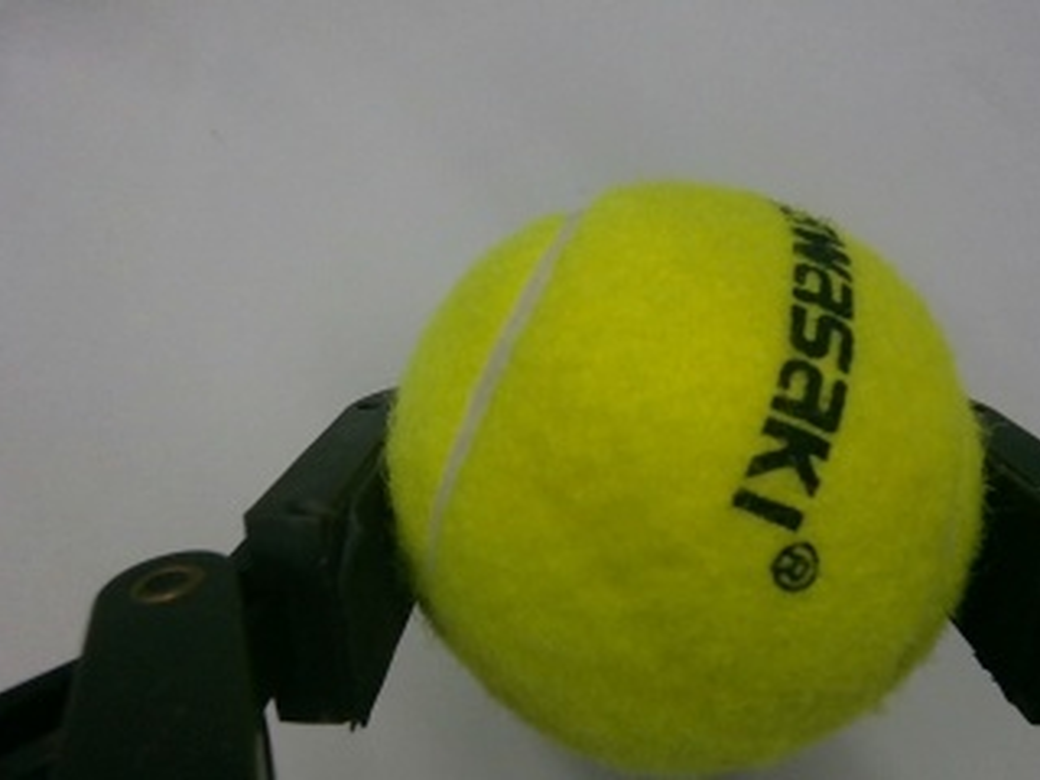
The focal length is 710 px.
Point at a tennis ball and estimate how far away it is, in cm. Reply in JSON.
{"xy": [684, 453], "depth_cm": 5.9}
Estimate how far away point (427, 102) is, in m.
0.177
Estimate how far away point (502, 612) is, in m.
0.066
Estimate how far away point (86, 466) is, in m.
0.147
